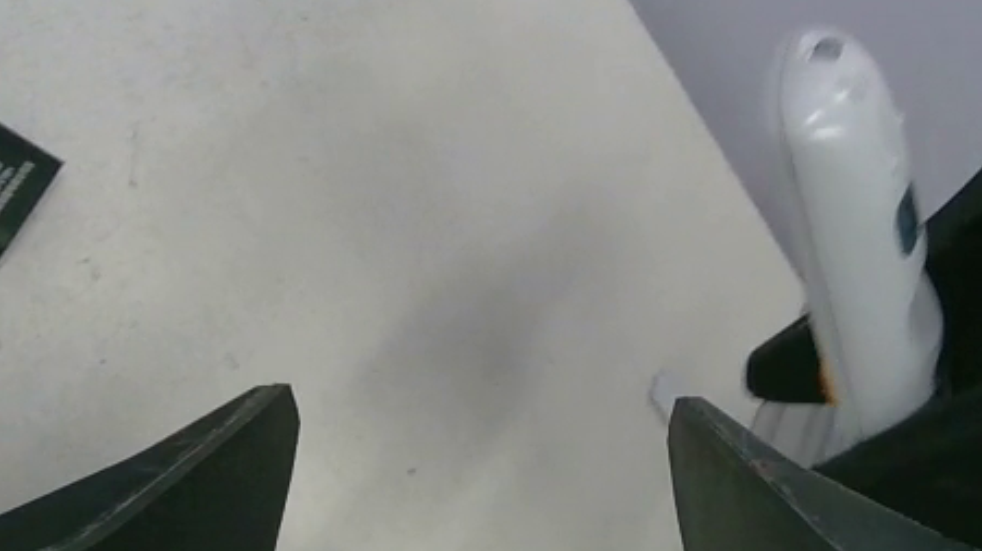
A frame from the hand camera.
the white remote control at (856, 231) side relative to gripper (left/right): right
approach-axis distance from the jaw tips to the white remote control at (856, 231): 1.3 in
